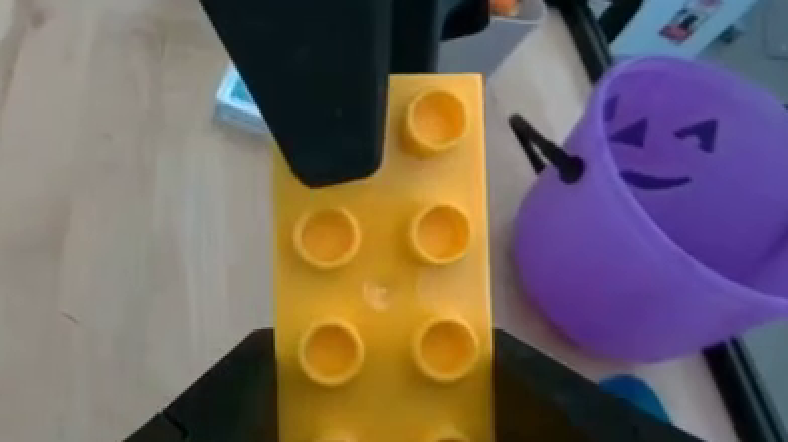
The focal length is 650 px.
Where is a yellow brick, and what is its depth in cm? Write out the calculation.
Pixel: (382, 308)
Opposite edges: (276, 298), (489, 290)
Apparent span = sqrt((489 - 276)**2 + (298 - 290)**2) = 213 px
True span ~ 3.2 cm
Depth = focal length * true span / apparent span = 650 * 3.2 / 213 = 9.8 cm
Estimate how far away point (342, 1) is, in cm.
9.0
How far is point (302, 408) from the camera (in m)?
0.095
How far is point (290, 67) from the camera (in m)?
0.093
